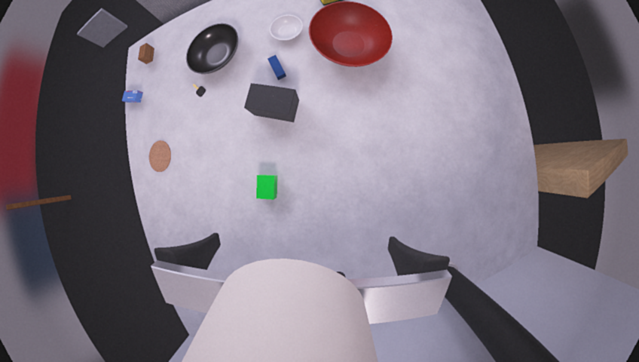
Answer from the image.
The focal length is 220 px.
Operator: Looking at the image, is the block at (267, 187) situated on the gripper's left or right?
Robot: left
Operator: To line the hand up with the block at (272, 102), how far left or right, and how far up or down (centimetres)?
Robot: left 8.3cm / up 11.8cm
Operator: Which way must you shift to be aligned with the point at (389, 175): left or right?
Robot: right
Operator: Should the TCP slide left or right to align with the point at (409, 178)?
Robot: right
Operator: How far left or right should I steer the arm to line up with the point at (359, 176) (centimetres)?
Robot: right 10.0cm
Operator: Project the fingertip-to-block at (267, 187) vector onto the approach axis: how long is it (centimetres)?
Robot: 33.0cm
